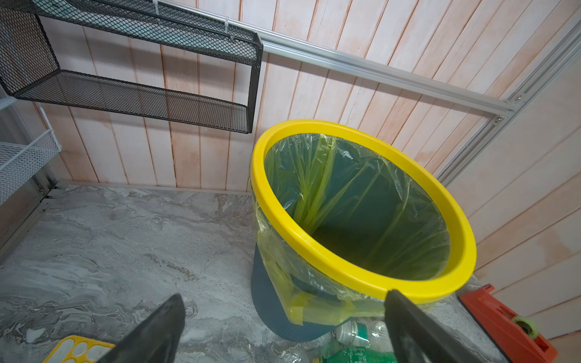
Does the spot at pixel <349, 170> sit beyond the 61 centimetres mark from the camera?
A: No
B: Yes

A: No

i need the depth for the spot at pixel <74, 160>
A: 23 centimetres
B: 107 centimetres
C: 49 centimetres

C: 49 centimetres

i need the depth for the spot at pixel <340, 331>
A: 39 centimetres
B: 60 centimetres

A: 39 centimetres

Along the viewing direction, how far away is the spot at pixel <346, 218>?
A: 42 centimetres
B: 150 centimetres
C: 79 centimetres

A: 42 centimetres

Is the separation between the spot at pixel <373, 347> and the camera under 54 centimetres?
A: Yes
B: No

A: Yes

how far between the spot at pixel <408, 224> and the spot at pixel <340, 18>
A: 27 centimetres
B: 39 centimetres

B: 39 centimetres

